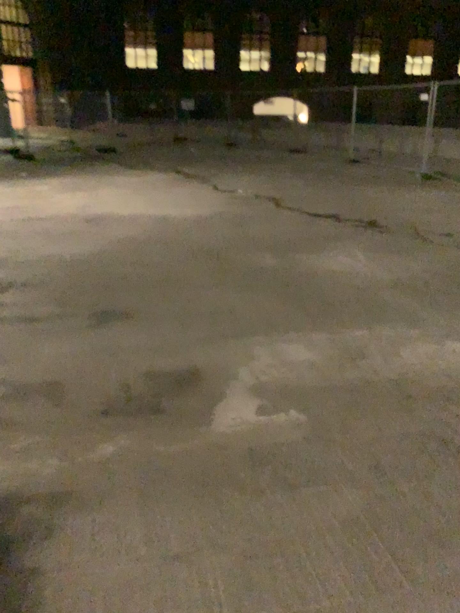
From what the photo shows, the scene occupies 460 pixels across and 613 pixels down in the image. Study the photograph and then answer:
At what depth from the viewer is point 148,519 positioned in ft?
5.86

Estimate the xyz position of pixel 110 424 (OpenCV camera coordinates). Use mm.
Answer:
(-545, 569, 2350)

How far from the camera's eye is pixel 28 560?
1619 mm

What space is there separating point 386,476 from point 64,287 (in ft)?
10.0

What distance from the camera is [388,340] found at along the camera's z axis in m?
3.28

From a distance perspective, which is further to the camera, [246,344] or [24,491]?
[246,344]

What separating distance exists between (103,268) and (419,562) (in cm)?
374

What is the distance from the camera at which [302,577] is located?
5.16 ft

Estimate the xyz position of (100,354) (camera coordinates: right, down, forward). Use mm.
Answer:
(-757, 322, 3023)

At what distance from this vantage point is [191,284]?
169 inches

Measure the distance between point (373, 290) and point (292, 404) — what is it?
202 centimetres

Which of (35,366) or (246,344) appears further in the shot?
(246,344)

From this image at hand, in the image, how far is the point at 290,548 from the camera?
5.49 ft

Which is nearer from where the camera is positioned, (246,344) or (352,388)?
(352,388)

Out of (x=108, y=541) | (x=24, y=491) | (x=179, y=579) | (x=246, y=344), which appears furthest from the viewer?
(x=246, y=344)

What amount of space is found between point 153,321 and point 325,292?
147cm

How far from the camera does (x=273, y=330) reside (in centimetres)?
341

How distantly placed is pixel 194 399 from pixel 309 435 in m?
0.62

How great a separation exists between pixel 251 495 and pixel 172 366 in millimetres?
1128

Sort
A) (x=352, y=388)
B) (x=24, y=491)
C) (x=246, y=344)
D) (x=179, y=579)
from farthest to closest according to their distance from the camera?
(x=246, y=344) > (x=352, y=388) > (x=24, y=491) > (x=179, y=579)

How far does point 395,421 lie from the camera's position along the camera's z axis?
2.39 meters

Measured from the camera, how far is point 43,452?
2131 millimetres

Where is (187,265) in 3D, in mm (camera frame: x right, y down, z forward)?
(-398, -321, 4836)
